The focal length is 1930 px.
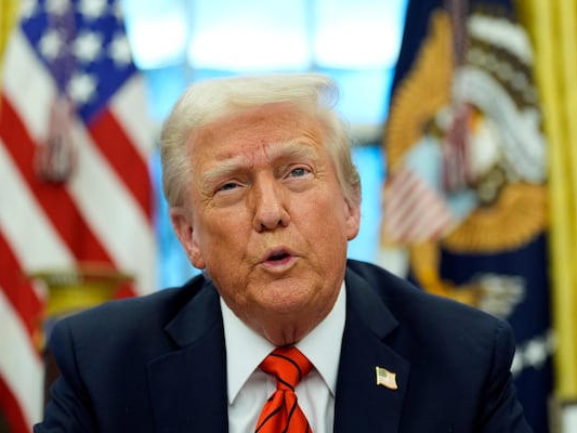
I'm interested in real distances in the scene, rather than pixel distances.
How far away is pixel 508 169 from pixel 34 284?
212cm

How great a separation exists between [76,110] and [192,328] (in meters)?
4.94

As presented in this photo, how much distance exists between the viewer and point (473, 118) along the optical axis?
8.52 m

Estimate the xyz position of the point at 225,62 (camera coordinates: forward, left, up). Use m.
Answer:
(9.30, 0.30, 0.74)

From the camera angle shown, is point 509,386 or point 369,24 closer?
point 509,386

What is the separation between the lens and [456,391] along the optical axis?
11.6ft

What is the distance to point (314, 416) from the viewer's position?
11.6 feet

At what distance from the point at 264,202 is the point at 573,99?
531cm

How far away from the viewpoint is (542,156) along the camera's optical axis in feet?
27.5

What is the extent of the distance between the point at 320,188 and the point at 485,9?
207 inches

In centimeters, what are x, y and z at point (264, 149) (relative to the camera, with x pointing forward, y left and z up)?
(339, 4, 12)

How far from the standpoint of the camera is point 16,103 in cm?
846

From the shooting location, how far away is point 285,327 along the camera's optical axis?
353 cm

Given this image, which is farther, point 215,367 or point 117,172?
point 117,172

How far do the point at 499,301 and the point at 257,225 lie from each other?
5.25 m

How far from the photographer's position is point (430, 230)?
843 centimetres

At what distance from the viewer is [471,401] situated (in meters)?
3.51

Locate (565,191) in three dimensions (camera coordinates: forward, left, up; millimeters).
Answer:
(8390, -1204, 111)

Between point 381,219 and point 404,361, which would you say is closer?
point 404,361

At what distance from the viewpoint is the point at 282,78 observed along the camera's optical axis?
3.48 meters

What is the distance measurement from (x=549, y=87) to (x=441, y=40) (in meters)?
0.53
